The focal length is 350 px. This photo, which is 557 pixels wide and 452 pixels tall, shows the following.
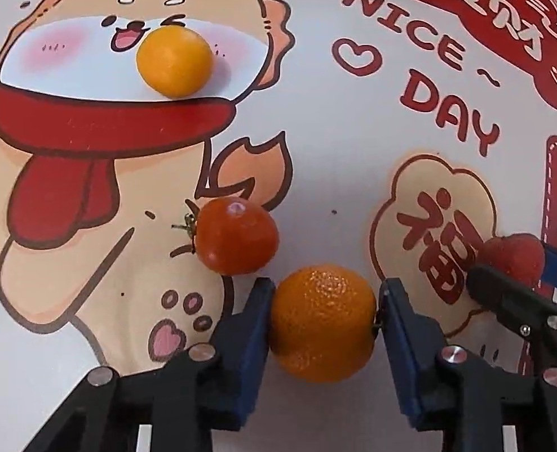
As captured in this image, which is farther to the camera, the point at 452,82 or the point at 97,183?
the point at 452,82

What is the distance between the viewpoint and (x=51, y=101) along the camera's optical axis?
0.461ft

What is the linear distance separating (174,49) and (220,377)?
0.411ft

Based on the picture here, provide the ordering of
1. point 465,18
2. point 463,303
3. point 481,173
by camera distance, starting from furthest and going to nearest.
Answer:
point 465,18, point 481,173, point 463,303

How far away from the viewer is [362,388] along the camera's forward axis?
0.131 meters

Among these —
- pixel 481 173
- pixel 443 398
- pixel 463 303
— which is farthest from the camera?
pixel 481 173

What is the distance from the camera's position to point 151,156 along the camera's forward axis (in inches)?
5.59

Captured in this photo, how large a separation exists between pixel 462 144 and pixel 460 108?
2.7 centimetres

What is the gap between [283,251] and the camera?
14.1cm

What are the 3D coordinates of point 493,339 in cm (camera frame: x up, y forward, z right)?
(-6.0, 14.5, 10.6)

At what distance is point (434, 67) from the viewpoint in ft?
0.610

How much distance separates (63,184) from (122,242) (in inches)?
1.58

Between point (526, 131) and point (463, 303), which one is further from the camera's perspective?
point (526, 131)

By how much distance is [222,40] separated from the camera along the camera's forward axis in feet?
0.539

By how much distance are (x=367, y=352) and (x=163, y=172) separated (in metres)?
0.106

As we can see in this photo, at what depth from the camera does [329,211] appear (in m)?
0.149

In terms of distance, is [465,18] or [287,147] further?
[465,18]

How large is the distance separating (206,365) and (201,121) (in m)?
0.111

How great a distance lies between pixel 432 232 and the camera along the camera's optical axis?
0.154m

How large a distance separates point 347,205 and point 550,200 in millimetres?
149

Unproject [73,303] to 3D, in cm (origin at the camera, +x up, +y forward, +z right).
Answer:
(-3.3, 12.1, -8.4)

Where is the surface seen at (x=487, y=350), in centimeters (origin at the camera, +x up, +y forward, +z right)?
(-6.5, 14.2, 10.2)

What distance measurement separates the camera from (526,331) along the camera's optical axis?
105 mm
